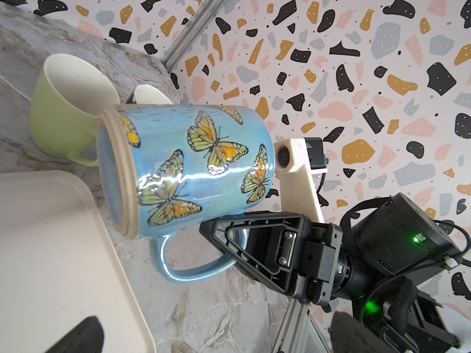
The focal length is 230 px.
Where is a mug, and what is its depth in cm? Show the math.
Pixel: (75, 91)
Edges: (55, 156), (88, 63)
Size in the image = √((88 − 55)² + (156 − 63)²) = 99 px
Physical size ≈ 11.9 cm
Depth = focal length × physical size ÷ size in the image = 230 × 11.9 ÷ 99 = 27.6 cm
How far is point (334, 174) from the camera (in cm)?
57.9
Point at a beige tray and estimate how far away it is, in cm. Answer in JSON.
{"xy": [7, 262], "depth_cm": 23.0}
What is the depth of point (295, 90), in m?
0.570
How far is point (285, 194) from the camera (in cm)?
24.3
